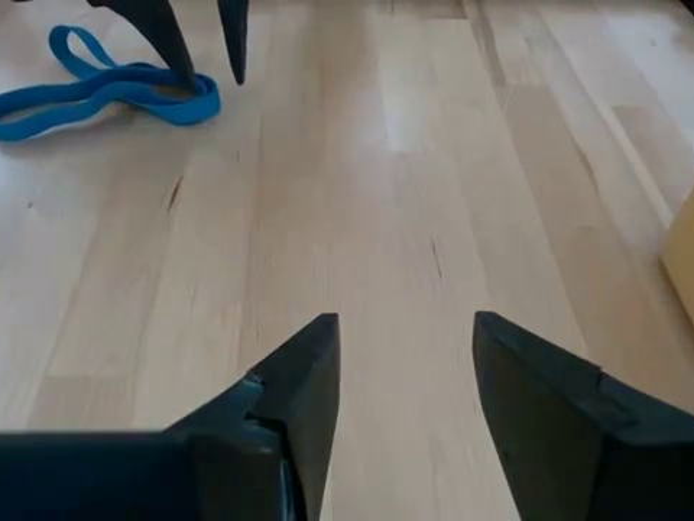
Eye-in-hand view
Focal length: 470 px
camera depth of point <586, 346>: 25.2 cm.
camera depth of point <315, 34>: 42.6 cm.
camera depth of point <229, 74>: 38.5 cm.
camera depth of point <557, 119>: 36.6 cm.
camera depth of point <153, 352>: 24.3 cm.
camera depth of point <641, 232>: 30.1 cm.
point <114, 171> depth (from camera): 31.7 cm.
